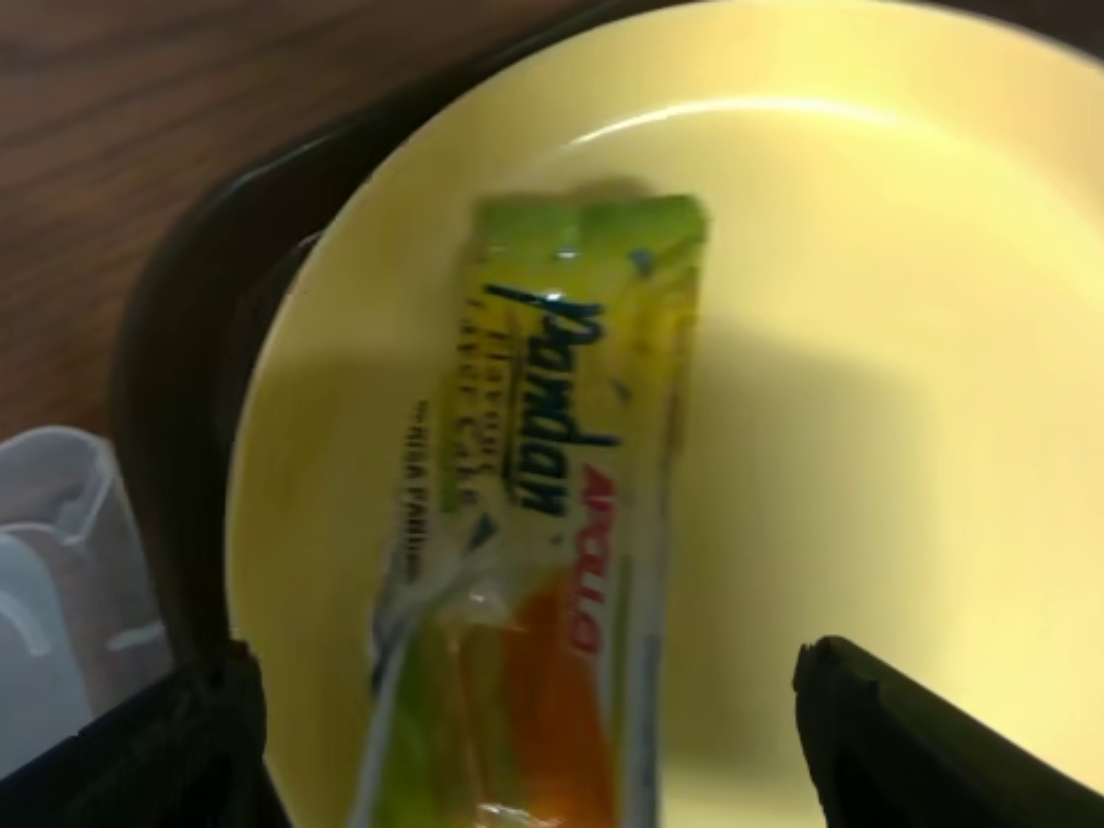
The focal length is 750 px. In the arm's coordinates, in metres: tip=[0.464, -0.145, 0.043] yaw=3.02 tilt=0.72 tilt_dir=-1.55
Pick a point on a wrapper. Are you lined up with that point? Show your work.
Wrapper: at (553, 530)
Going straight down, the gripper lands at: (536, 666)
Offset right in the image ≈ 0.002 m
Offset up in the image ≈ 0.021 m
Image right, in the arm's axes = (cos(yaw), sin(yaw)) = (cos(3.02), sin(3.02)) = (-0.993, 0.121)
Image up, in the arm's axes = (-sin(yaw), cos(yaw)) = (-0.121, -0.993)
Move = offset right * image right + offset up * image up = 0.002 * (-0.993, 0.121) + 0.021 * (-0.121, -0.993) = (-0.005, -0.021) m
Target = tip + move = (0.464, -0.145) + (-0.005, -0.021) = (0.459, -0.166) m
Length of the move = sqrt((-0.005)^2 + (-0.021)^2) = 0.022 m
Lined up (within 0.02 m)? 0.022 >= 0.02, so no
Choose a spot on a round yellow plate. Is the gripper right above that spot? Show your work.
Round yellow plate: at (934, 343)
Going straight down, the gripper lands at: (536, 666)
Offset right in the image ≈ 0.073 m
Offset up in the image ≈ 0.057 m
Image right, in the arm's axes = (cos(yaw), sin(yaw)) = (cos(3.02), sin(3.02)) = (-0.993, 0.121)
Image up, in the arm's axes = (-sin(yaw), cos(yaw)) = (-0.121, -0.993)
Move = offset right * image right + offset up * image up = 0.073 * (-0.993, 0.121) + 0.057 * (-0.121, -0.993) = (-0.079, -0.048) m
Target = tip + move = (0.464, -0.145) + (-0.079, -0.048) = (0.385, -0.193) m
Length of the move = sqrt((-0.079)^2 + (-0.048)^2) = 0.092 m
Lined up (within 0.02 m)? 0.092 >= 0.02, so no
